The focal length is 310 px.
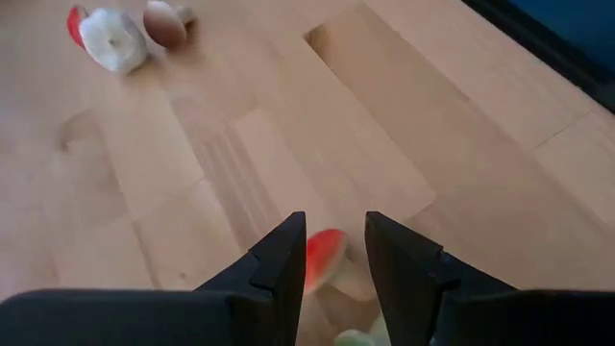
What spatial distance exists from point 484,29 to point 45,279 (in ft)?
0.900

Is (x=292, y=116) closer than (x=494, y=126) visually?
No

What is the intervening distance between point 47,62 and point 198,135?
153 mm

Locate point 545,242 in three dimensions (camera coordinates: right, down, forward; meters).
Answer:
(0.097, 0.027, 0.128)

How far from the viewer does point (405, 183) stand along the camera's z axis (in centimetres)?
14.8

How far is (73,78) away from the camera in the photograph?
0.218m

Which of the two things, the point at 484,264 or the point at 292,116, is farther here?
the point at 292,116

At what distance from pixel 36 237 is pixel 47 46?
0.156 m

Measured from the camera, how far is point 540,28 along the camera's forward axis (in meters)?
0.165

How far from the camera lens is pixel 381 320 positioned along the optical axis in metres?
0.128

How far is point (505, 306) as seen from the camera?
4.3 centimetres

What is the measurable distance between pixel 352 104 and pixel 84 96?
182 mm

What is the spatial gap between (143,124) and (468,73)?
0.190m

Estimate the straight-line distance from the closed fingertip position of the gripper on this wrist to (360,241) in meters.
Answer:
0.036

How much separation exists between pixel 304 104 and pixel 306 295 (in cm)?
10.0

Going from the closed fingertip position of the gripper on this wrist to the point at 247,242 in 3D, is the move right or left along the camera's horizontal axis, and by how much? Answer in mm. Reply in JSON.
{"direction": "left", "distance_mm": 40}

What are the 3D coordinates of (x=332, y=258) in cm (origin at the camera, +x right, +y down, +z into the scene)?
(1.0, 3.4, 13.1)

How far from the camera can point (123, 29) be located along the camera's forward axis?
0.630ft

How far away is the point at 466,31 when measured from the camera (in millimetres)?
173

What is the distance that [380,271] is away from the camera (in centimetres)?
9.5

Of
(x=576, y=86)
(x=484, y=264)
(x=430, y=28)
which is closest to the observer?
(x=484, y=264)

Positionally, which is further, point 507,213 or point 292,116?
point 292,116

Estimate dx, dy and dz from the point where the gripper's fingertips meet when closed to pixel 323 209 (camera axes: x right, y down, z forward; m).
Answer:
(-0.004, -0.003, 0.041)

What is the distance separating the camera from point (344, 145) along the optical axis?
0.161 meters

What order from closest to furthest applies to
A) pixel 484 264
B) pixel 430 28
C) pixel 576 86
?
pixel 484 264 → pixel 576 86 → pixel 430 28

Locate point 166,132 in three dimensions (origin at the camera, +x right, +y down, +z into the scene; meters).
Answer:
(-0.086, -0.026, 0.185)

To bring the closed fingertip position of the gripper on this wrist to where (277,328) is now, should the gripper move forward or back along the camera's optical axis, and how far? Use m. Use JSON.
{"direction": "back", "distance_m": 0.050}
